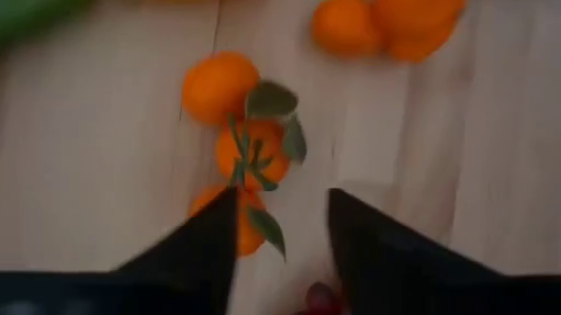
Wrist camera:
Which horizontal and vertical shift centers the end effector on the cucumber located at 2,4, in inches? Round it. left: 5 / up: 2
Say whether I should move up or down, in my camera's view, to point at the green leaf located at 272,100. up
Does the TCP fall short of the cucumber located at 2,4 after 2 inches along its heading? Yes
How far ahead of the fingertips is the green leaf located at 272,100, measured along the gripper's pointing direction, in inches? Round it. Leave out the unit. 3
